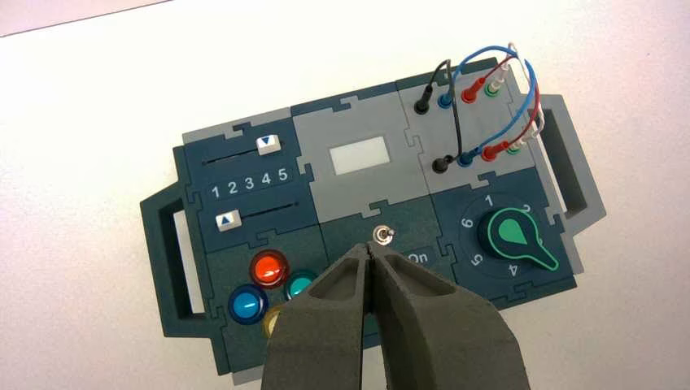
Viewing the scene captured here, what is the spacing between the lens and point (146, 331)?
1.031 feet

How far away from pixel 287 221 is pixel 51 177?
0.234m

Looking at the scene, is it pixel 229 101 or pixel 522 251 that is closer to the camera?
pixel 522 251

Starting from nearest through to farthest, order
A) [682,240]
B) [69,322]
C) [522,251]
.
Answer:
[522,251] → [69,322] → [682,240]

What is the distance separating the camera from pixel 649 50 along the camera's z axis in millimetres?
376

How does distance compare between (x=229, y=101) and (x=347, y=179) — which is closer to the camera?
(x=347, y=179)

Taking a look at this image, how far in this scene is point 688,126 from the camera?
1.201 ft

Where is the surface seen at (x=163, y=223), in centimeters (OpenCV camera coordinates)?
(-16.2, 2.3, 31.5)

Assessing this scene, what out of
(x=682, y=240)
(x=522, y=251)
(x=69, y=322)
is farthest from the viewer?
(x=682, y=240)

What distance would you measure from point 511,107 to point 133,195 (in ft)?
1.184

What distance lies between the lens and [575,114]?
0.364 metres

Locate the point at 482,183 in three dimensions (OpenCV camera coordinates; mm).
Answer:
(121, -13, 308)

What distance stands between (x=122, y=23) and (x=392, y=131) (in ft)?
0.971

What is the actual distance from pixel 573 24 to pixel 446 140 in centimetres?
21.8

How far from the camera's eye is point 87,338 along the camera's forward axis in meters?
0.311

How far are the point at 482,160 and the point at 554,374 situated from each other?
213mm

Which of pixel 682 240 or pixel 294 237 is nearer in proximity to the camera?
pixel 294 237

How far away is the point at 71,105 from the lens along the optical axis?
13.43 inches

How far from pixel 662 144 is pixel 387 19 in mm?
314

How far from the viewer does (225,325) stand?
11.25 inches

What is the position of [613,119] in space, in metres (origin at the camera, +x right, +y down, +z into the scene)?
(0.281, -0.082, 0.364)

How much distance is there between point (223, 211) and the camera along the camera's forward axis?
0.299 m

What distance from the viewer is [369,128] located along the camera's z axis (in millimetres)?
313
